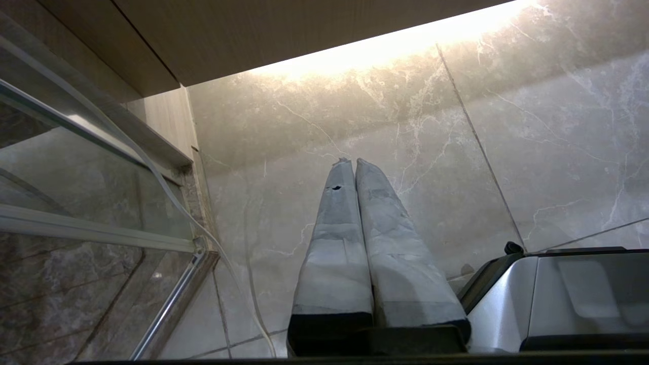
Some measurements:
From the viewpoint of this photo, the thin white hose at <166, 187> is 55.3 cm away.
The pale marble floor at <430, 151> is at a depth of 68.4 cm.
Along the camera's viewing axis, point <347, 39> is 49.5 cm out.
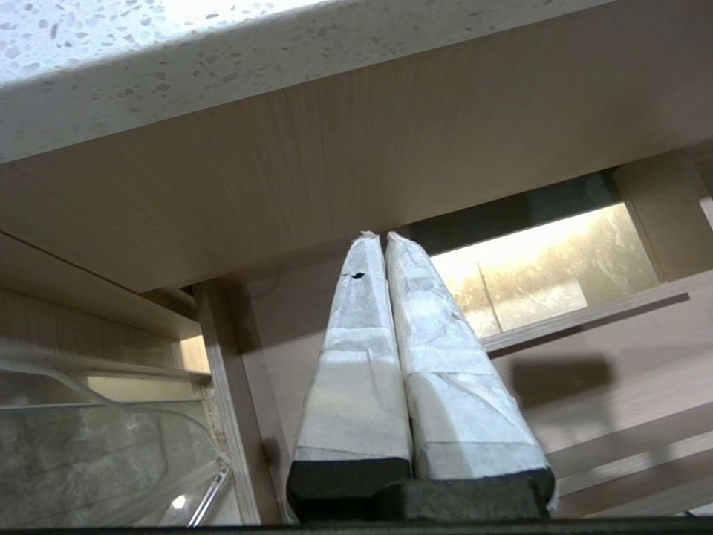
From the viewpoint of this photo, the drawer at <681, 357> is 71.8 cm away.
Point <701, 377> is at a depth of 71.3 cm.
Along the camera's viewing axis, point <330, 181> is 34.6 cm out.
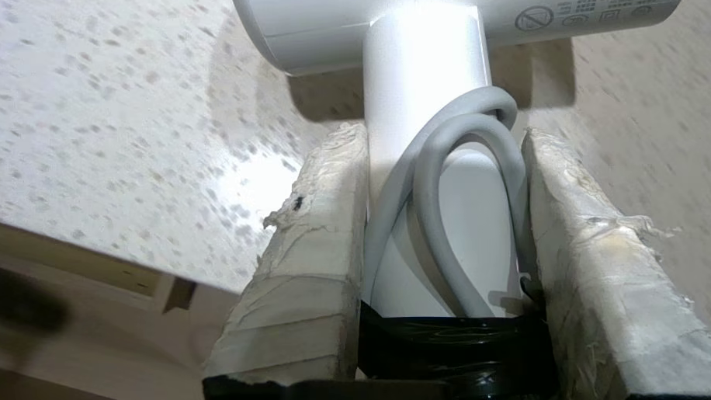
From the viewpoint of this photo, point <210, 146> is 21.6 cm away.
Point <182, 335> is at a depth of 76.7 cm.
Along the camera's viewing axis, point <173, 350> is 76.5 cm out.
